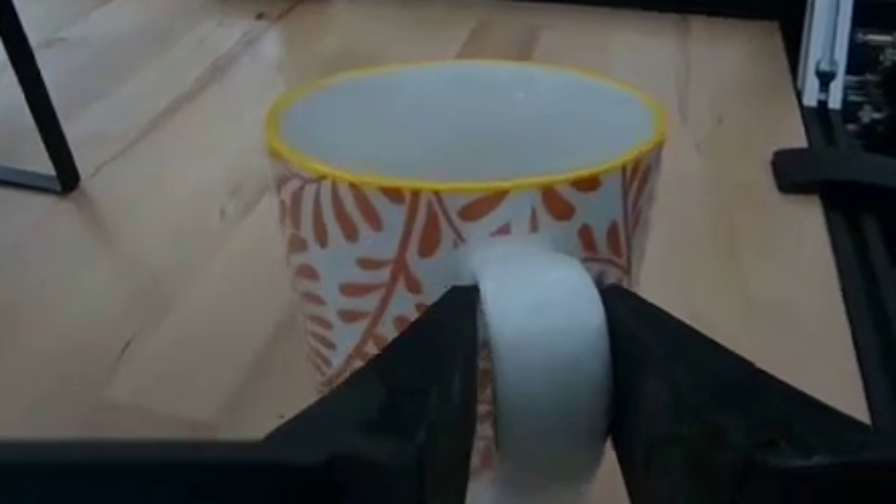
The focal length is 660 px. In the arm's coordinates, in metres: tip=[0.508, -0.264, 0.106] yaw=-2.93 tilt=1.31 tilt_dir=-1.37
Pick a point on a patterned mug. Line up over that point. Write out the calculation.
Patterned mug: pixel (450, 131)
Where the gripper would land: (545, 320)
Error right in the image: about -0.019 m
Error up in the image: about 0.077 m
Image right, in the arm's axes = (cos(yaw), sin(yaw)) = (cos(-2.93), sin(-2.93)) = (-0.978, -0.210)
Image up, in the arm's axes = (-sin(yaw), cos(yaw)) = (0.210, -0.978)
Move = error right * image right + error up * image up = -0.019 * (-0.978, -0.210) + 0.077 * (0.210, -0.978) = (0.035, -0.071) m
Goal = tip + move = (0.508, -0.264) + (0.035, -0.071) = (0.543, -0.335) m
Length of the move = sqrt(0.035^2 + (-0.071)^2) = 0.079 m
Already lined up (within 0.02 m)? 0.079 >= 0.02, so no
